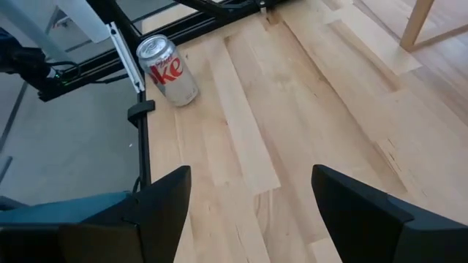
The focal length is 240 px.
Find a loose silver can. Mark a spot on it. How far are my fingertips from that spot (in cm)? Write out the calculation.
Where the fingertips would meet: pixel (255, 173), depth ≈ 10.9 cm
Loose silver can: pixel (167, 68), depth ≈ 38.0 cm
Ahead = object depth − fingertip depth = 38.0 − 10.9 = 27.1 cm
Right of the fingertips ≈ -11.4 cm
Down from the fingertips ≈ -12.3 cm
Total distance = √(ahead² + right² + down²) = √(27.1² + (-11.4)² + (-12.3)²) = 31.9 cm
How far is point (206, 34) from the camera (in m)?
0.56
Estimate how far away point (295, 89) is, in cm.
40.8
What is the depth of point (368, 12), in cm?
45.8
